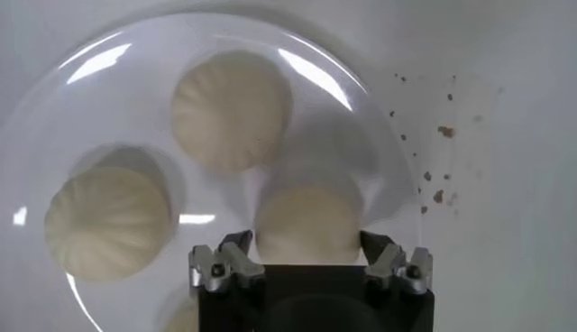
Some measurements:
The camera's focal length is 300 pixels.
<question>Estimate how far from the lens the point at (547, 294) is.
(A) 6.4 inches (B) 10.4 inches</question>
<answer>B</answer>
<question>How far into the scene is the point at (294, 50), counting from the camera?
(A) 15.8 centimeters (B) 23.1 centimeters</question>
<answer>B</answer>
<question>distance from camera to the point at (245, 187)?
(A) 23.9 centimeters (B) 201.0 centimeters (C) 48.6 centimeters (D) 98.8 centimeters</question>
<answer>A</answer>
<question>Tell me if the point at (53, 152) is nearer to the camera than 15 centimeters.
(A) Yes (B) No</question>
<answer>B</answer>
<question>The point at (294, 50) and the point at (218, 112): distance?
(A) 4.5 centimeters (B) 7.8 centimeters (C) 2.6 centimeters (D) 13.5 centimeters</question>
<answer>B</answer>
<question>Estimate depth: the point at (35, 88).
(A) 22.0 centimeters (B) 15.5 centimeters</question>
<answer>A</answer>
